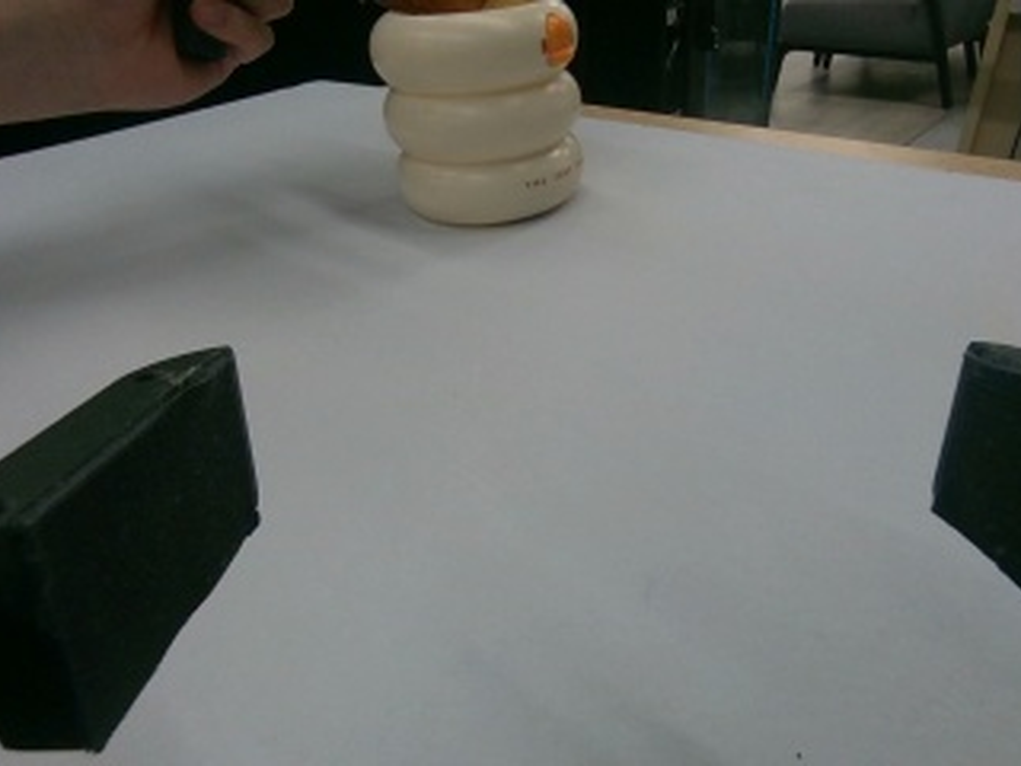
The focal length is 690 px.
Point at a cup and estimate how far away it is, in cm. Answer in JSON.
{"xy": [483, 119], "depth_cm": 32.8}
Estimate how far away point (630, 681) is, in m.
0.148
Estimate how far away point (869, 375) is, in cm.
23.2
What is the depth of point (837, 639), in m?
0.153
